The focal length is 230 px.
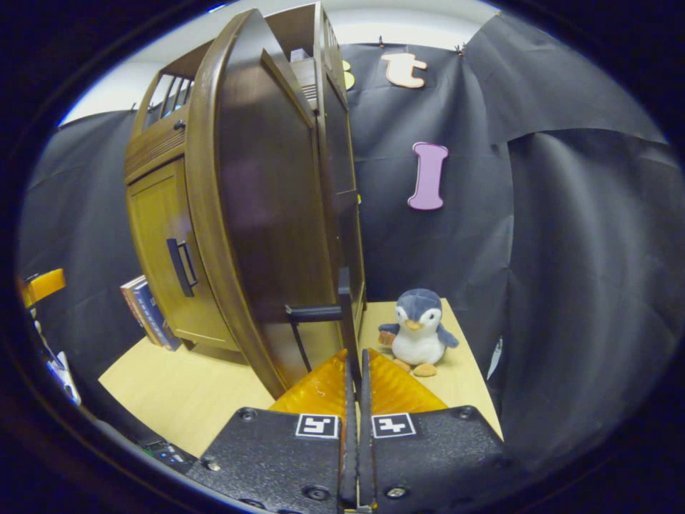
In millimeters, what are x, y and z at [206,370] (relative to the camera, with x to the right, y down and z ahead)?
(-417, 381, 516)

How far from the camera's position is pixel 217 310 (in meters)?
0.46

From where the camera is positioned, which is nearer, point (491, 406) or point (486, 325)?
point (491, 406)

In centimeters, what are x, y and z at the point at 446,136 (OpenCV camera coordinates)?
(40.1, -54.7, 72.1)

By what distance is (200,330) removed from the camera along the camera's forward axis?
50.6 cm

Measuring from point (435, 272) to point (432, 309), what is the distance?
1.771 ft

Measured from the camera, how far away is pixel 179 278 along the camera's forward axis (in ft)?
1.31

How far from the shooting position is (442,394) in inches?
15.12

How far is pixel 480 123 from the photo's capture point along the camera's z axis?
658mm

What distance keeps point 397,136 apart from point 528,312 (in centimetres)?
90.5

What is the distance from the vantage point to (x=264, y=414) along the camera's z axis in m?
0.06

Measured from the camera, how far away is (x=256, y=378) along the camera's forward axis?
0.51 m

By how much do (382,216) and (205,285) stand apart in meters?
0.69

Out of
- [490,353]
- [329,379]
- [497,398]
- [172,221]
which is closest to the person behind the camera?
[329,379]

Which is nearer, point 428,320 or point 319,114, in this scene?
point 319,114

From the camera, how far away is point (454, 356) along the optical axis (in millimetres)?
492

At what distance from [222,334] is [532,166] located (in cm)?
105.3

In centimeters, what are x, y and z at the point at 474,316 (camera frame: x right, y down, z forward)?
(62.1, 31.8, 91.3)

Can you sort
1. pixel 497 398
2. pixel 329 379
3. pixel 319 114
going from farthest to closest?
pixel 497 398 > pixel 319 114 > pixel 329 379

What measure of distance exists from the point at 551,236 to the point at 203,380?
1.12 m

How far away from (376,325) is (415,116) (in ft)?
2.96

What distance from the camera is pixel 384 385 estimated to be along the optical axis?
9.0 centimetres
